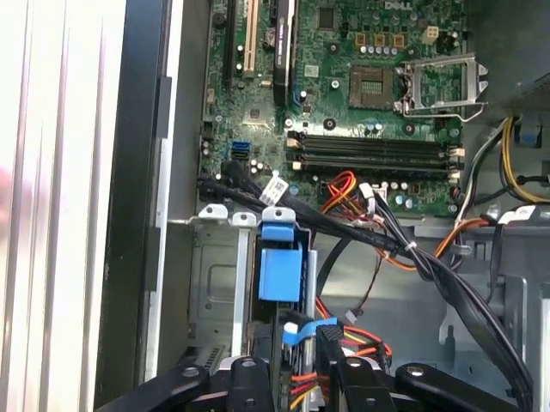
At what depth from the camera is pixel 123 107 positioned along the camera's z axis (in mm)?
165

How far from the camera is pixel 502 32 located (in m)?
0.28

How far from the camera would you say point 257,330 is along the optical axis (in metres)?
0.18

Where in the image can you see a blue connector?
(303, 331)

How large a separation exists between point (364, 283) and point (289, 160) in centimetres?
14.1

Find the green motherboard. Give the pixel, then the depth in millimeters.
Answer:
(361,112), 323 millimeters

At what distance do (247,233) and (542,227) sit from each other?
186mm

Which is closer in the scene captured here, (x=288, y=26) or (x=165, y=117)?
(x=165, y=117)

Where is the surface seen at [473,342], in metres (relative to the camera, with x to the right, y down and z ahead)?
(0.157, 0.104, 0.265)

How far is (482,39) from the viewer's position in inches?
11.97

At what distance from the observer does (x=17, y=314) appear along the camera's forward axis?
1.101 ft

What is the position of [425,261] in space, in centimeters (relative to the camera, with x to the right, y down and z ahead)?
(11.6, 3.9, 25.7)

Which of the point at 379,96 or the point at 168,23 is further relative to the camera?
the point at 379,96

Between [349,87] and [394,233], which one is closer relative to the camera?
[394,233]

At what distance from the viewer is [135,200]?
162mm

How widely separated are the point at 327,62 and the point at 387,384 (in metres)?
0.30

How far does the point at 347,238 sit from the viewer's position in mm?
265

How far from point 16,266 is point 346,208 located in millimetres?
328

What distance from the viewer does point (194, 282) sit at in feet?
1.07
